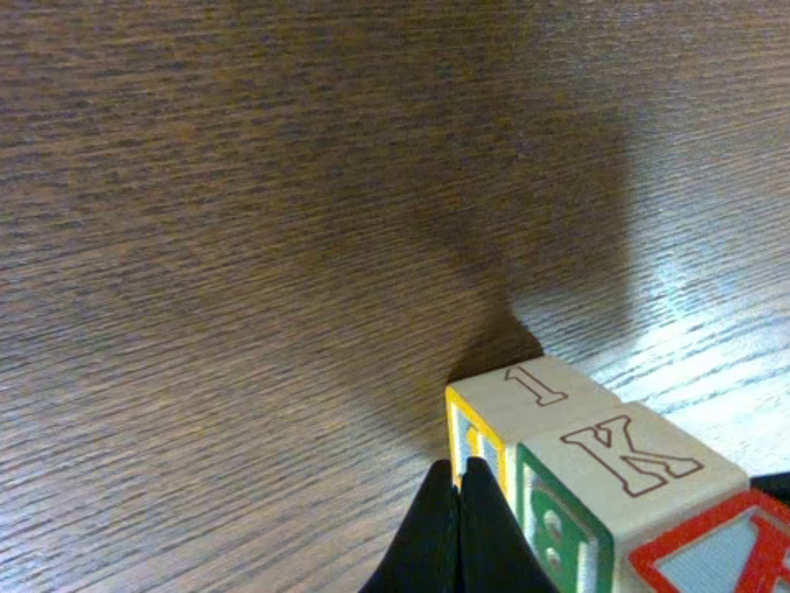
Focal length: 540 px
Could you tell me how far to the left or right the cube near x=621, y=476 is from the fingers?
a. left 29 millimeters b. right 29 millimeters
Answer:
b
